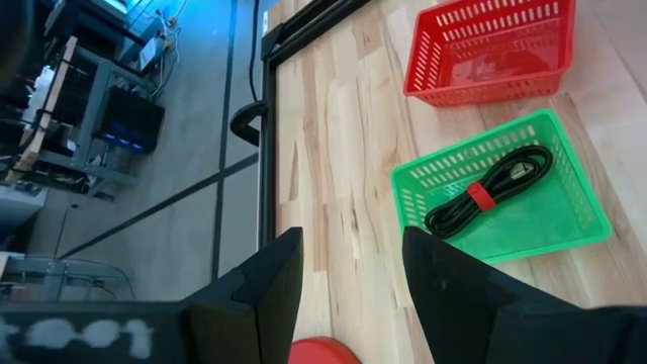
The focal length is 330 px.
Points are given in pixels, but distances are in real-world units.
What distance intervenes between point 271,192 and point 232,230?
63.66 inches

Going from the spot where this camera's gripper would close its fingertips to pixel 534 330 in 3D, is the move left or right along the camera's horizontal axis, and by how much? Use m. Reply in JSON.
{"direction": "right", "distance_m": 0.021}

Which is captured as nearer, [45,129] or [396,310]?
[396,310]

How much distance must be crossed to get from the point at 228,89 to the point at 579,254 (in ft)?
8.858

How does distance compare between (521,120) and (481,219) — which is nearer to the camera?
(521,120)

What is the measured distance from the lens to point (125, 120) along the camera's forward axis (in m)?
3.027

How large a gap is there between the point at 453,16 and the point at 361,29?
7.31 inches

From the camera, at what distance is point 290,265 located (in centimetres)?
8.2

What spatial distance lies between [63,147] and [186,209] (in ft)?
4.557

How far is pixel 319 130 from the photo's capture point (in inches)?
20.52

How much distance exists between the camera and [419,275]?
3.57 inches

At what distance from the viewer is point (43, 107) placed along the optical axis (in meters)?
2.686

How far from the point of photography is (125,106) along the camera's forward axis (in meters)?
3.055

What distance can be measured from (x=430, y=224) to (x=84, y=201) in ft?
15.851

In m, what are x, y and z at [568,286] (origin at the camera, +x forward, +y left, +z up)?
(0.269, -0.202, -0.084)

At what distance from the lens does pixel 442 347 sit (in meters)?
0.079

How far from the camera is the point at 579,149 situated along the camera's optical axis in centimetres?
29.3

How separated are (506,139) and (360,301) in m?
0.236

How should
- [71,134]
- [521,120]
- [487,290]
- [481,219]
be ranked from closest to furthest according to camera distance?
[487,290] → [521,120] → [481,219] → [71,134]

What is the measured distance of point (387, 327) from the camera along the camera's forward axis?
356mm

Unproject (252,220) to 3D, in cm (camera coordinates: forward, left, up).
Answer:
(194.8, 43.8, -21.0)

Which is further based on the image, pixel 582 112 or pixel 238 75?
pixel 238 75

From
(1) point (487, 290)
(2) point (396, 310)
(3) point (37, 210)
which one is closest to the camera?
(1) point (487, 290)

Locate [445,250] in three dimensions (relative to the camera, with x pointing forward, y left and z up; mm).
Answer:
(85, -31, -17)

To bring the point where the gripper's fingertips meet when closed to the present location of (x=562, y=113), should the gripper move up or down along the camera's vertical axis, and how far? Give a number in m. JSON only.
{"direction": "up", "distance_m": 0.088}

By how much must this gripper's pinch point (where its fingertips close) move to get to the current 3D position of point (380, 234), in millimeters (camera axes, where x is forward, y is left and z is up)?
(286, -56, -40)

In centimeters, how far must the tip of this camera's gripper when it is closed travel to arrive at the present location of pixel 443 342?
4.1
